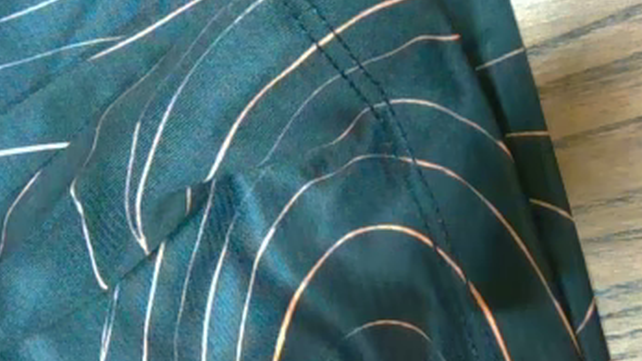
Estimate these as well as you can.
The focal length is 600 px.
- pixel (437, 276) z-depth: 11.7 cm
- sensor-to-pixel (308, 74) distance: 11.8 cm
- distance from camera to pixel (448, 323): 11.9 cm
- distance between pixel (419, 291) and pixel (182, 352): 5.7 cm
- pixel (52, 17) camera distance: 12.8 cm
